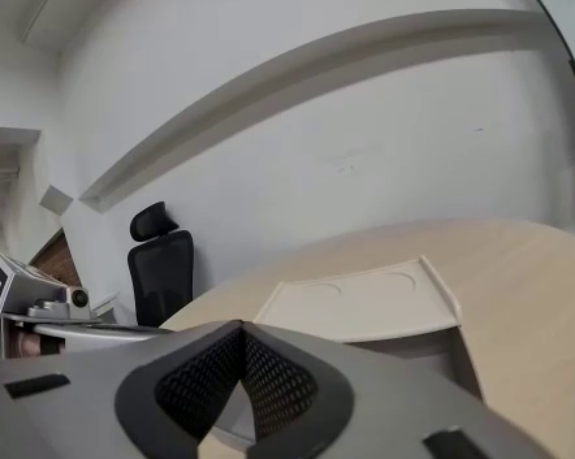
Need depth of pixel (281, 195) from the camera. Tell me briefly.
Roughly 85.1 cm.

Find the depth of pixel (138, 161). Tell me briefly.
88.0 cm, roughly.

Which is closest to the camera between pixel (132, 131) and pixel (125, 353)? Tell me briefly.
Pixel (125, 353), I think.

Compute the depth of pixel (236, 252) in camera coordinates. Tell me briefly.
Depth: 94.4 cm.

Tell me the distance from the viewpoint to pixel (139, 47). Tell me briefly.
Roughly 60.7 cm from the viewpoint.

